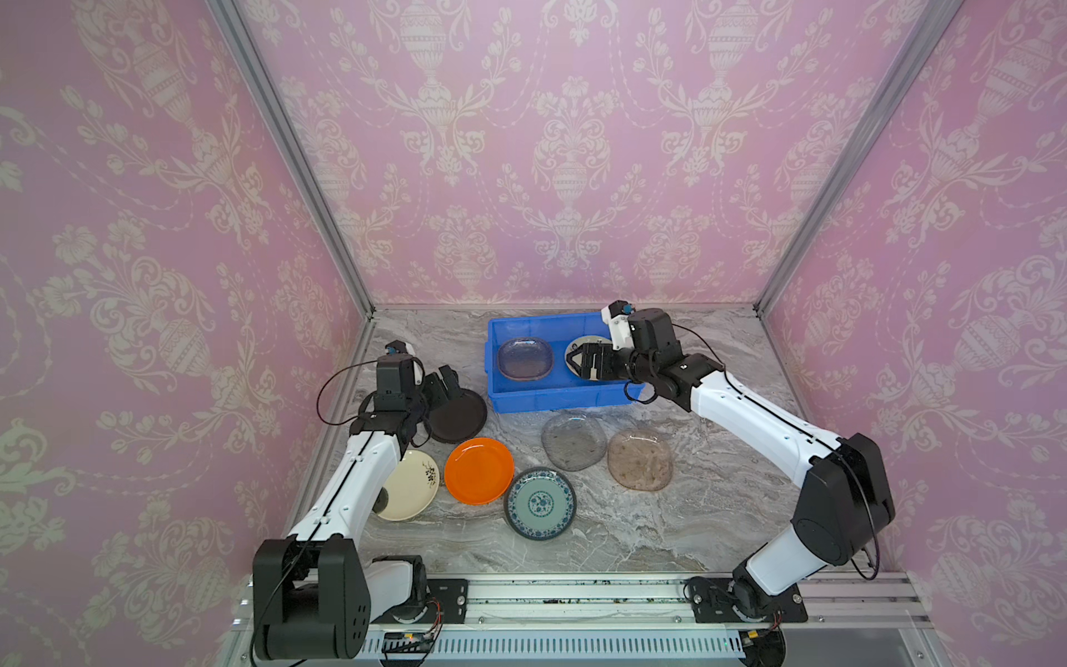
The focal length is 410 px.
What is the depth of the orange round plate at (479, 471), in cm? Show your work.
Actual span ≈ 15.3 cm
Edge pixels: (444, 471), (514, 471)
Apparent span = 514 - 444 = 70 px
Depth = focal length * actual span / apparent span = 410 * 15.3 / 70 = 89.6 cm
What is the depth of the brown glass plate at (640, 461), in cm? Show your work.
Actual span ≈ 14.7 cm
Edge pixels: (607, 461), (673, 461)
Apparent span = 673 - 607 = 66 px
Depth = focal length * actual span / apparent span = 410 * 14.7 / 66 = 91.3 cm
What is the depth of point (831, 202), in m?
0.956
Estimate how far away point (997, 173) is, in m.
0.628
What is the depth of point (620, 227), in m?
1.061
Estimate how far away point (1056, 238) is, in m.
0.560
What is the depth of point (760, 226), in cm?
106.3
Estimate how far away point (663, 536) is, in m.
0.829
